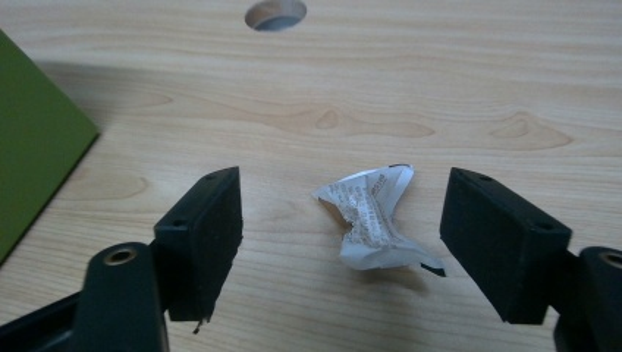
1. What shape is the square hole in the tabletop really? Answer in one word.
Round
2. Say the depth of the desk at (440, 88). (Unit: cm) Return JSON.
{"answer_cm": 18.8}
3. Is the surface at (547, 21) nearer than 34 centimeters to the camera or not? Return JSON.
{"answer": true}
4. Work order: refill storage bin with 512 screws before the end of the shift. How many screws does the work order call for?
The work order calls for 512 screws.
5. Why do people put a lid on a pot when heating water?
A lid keeps heat in, so the water boils sooner.
6. Along the camera's optical axis, how much farther is the surface at (15, 134) than the surface at (537, 285)? (Unit: cm) Return JSON.
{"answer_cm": 8.0}
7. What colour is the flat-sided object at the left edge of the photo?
The flat-sided object at the left edge is green.
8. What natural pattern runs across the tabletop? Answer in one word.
Woodgrain
9. How much distance separates the camera from the surface at (182, 79)? (Unit: cm) Return JSON.
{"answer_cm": 21.8}
